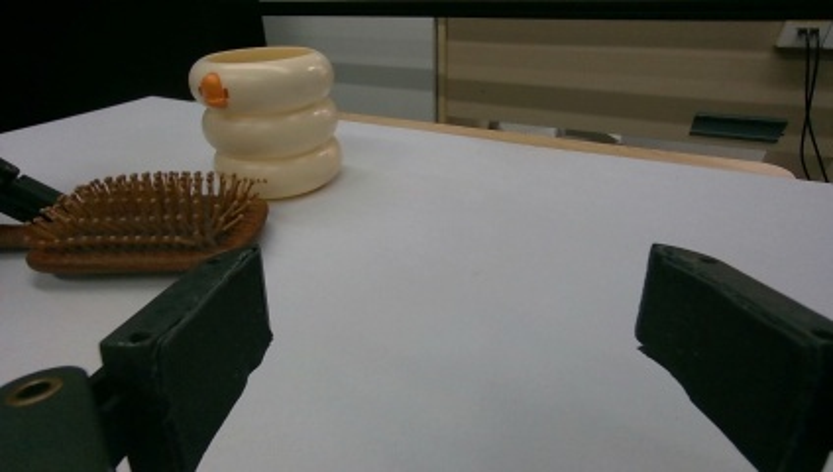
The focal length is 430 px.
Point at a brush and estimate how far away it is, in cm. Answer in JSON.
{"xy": [148, 221], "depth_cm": 24.9}
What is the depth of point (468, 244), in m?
0.27
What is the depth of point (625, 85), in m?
1.26
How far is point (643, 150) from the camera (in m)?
0.47
